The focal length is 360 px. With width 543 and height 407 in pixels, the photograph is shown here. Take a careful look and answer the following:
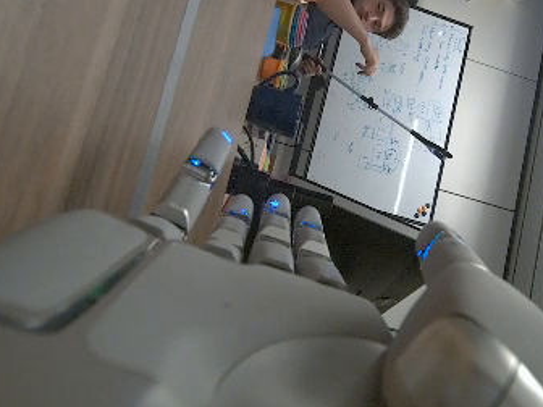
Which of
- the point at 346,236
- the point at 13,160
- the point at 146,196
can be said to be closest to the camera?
the point at 13,160

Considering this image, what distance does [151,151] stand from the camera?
0.28 metres

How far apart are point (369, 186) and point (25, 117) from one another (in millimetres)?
1955

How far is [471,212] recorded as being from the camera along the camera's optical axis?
2.21 metres

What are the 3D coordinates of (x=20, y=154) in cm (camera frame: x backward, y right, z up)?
(-16.6, -9.6, 1.9)

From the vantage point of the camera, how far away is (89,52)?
0.610ft

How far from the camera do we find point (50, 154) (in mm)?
182

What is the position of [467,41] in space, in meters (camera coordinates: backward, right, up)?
(-1.975, 1.213, 0.933)

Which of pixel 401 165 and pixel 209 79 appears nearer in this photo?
pixel 209 79

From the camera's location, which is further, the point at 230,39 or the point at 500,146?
the point at 500,146

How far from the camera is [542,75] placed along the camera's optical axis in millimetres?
2163

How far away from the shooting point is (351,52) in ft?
6.65

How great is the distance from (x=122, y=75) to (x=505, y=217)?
2599mm

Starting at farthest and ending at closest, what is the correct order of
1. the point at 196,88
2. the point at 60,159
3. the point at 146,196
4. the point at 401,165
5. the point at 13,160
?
the point at 401,165
the point at 196,88
the point at 146,196
the point at 60,159
the point at 13,160

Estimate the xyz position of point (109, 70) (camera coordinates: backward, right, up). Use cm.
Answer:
(-20.4, -8.1, 6.5)

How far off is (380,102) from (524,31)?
4.343ft

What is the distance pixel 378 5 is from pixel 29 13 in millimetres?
1591

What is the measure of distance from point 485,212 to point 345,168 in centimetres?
107.6

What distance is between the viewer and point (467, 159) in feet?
7.29

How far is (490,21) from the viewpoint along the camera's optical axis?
2231 mm

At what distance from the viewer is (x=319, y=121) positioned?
6.654 ft

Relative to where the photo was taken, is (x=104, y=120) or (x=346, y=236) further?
(x=346, y=236)

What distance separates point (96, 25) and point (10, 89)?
0.05m
